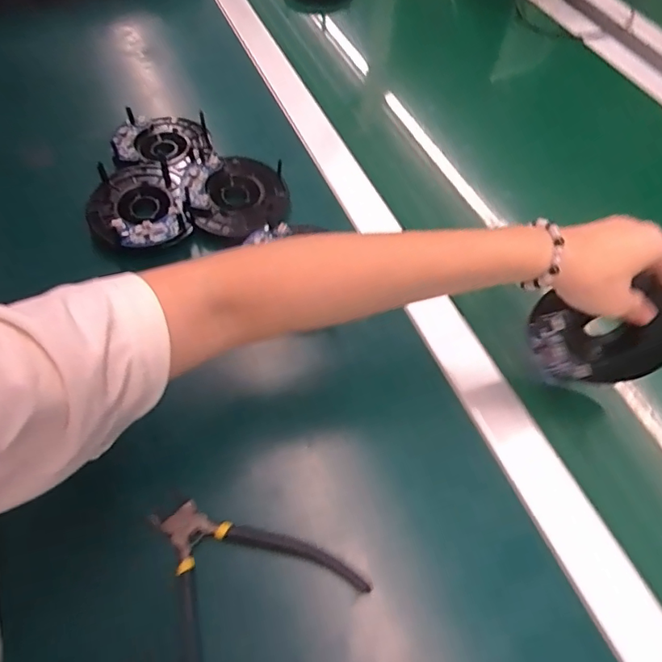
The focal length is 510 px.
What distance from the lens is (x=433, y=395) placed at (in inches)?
16.68

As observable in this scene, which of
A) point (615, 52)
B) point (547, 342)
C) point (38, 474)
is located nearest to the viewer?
point (38, 474)

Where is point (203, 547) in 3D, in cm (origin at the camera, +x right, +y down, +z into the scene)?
(-8.6, 14.6, 34.3)

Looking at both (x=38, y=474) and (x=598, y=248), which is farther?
(x=598, y=248)

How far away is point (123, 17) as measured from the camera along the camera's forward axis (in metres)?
0.730

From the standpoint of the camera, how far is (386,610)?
32.6 cm

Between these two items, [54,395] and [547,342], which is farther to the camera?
[547,342]

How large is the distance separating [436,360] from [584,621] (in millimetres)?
203

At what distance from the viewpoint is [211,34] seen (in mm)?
723

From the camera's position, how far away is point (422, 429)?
41.2cm

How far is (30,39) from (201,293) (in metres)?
0.643

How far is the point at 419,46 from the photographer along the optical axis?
3.801 ft

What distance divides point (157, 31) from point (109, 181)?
35.7cm

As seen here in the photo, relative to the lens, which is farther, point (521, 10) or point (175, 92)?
point (521, 10)

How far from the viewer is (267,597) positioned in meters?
0.333

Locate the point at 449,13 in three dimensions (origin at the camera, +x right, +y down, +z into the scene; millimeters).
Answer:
(237, -637, 1024)

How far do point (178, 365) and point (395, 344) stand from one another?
19.8cm

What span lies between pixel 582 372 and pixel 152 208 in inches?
16.07

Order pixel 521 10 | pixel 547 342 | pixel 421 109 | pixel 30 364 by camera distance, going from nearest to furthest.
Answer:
pixel 30 364 → pixel 547 342 → pixel 521 10 → pixel 421 109

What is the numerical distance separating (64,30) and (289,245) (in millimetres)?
626

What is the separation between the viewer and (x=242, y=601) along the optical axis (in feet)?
1.091

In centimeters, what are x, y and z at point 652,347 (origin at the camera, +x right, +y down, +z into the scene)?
(23.6, 1.2, 37.4)

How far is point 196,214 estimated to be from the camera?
18.90 inches
